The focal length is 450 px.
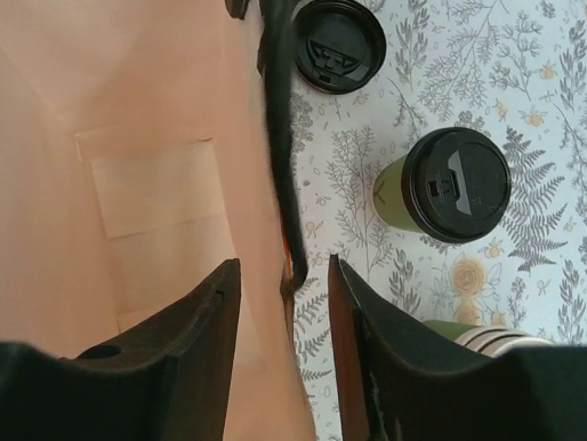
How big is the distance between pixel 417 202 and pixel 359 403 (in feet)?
0.862

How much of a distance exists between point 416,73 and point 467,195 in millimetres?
184

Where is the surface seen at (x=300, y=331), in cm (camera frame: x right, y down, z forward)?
(0.7, 10.4, 42.4)

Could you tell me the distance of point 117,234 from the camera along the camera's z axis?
14.85 inches

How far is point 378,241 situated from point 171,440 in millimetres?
391

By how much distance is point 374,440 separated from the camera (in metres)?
0.074

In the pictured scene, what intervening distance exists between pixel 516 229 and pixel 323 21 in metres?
0.296

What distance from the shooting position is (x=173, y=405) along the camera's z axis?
6.6 centimetres

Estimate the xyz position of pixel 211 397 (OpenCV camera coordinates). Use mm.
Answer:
(-18, 38, 97)

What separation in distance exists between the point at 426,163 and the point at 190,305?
0.855ft

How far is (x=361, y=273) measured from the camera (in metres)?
0.440

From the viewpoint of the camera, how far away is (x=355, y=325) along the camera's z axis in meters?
0.093

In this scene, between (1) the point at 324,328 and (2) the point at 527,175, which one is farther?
(2) the point at 527,175

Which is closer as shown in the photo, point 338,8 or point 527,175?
point 338,8

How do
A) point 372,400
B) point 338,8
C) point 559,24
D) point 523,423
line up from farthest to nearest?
1. point 559,24
2. point 338,8
3. point 372,400
4. point 523,423

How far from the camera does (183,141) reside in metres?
0.387

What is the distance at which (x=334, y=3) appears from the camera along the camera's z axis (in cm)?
42.2

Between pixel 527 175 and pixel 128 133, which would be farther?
pixel 527 175

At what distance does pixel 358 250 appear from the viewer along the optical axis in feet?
1.443

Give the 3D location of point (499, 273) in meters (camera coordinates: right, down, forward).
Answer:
(0.218, 0.056, 0.475)

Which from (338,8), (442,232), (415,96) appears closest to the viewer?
(442,232)

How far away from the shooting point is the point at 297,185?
1.405 feet

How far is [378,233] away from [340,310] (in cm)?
33.6
